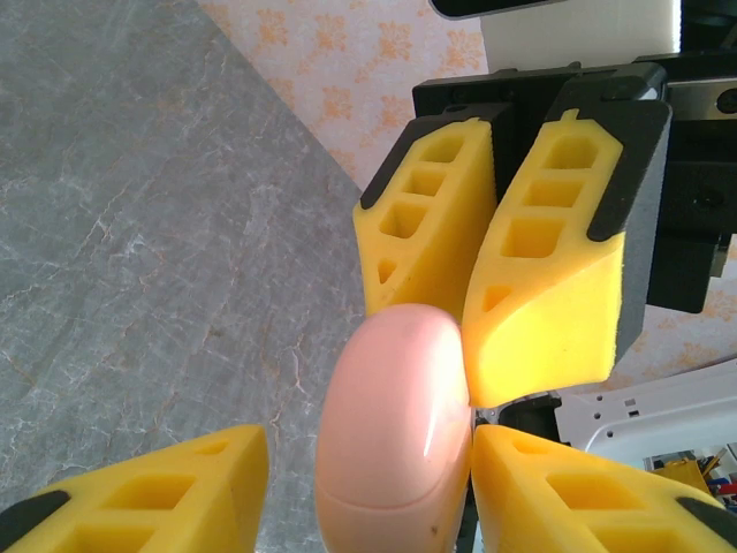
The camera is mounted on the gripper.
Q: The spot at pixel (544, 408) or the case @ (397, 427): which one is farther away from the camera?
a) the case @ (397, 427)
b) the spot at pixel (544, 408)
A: b
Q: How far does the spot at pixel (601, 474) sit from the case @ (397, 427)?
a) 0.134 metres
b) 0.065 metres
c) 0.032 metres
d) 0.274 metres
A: c
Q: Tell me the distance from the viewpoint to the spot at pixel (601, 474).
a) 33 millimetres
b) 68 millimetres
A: b
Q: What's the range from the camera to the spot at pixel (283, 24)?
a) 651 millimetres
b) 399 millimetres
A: a
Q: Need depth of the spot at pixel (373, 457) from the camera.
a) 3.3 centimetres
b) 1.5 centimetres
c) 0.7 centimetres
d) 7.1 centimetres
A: d
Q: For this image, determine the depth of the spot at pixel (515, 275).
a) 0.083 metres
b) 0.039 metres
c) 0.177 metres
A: a
